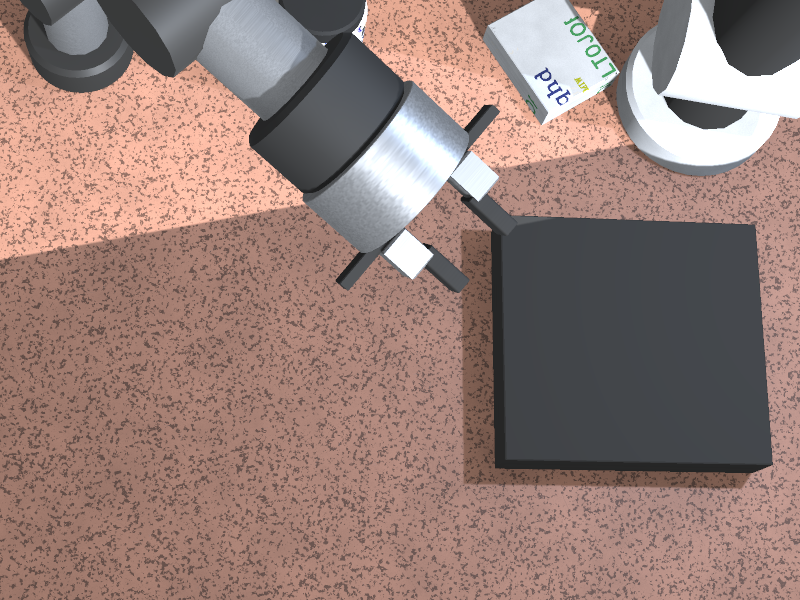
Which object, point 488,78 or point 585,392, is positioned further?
point 488,78

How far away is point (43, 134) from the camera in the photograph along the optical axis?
1012 mm

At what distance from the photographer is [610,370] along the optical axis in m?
0.966

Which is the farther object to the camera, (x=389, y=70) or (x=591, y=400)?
(x=591, y=400)

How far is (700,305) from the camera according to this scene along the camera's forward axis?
98.7 centimetres

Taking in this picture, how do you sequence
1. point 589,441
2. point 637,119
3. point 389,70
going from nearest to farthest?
point 389,70
point 589,441
point 637,119

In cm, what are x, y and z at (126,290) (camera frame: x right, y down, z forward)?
(-20.1, -0.7, 98.7)

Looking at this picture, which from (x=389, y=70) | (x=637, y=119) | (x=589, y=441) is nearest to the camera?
(x=389, y=70)

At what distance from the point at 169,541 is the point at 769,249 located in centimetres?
51.0

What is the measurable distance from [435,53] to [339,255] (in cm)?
18.6

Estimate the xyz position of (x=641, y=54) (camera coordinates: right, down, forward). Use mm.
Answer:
(188, -192, 1046)

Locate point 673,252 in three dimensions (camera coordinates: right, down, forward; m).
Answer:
(0.203, -0.035, 0.996)

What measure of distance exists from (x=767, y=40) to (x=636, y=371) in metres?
0.250

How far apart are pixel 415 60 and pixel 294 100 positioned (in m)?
0.460

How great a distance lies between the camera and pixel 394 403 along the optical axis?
986 millimetres

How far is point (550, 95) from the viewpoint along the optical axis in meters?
1.037

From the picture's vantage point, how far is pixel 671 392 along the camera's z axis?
96.6 cm

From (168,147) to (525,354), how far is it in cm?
31.4

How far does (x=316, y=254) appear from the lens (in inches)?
39.76

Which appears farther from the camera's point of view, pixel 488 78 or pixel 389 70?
pixel 488 78

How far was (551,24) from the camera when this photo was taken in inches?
41.47

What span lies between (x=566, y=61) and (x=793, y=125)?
0.197 m

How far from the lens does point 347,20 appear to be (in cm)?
92.0
